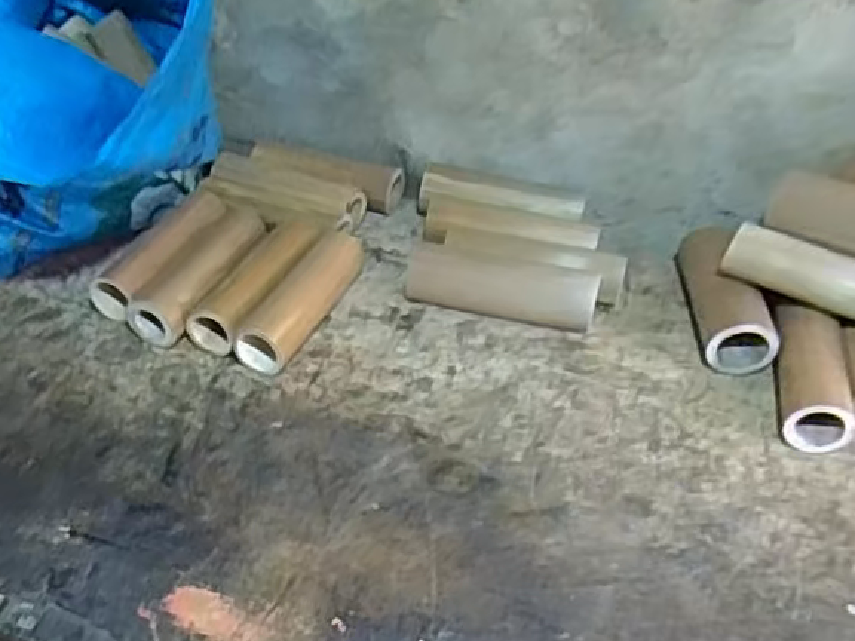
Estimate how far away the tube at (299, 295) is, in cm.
84.3
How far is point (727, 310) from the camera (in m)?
0.797
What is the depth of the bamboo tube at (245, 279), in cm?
84.7
